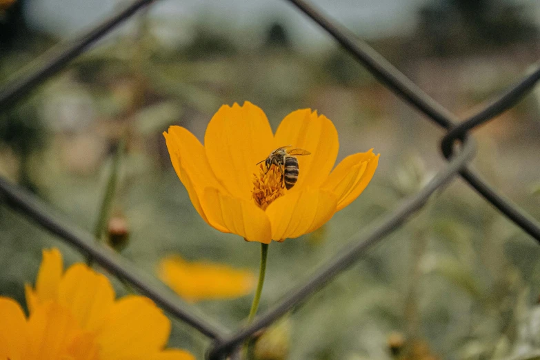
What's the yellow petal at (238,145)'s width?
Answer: 1.8 cm
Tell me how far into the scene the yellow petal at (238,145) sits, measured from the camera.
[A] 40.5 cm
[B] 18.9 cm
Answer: [B]
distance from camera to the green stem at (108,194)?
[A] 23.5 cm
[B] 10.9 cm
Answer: [A]
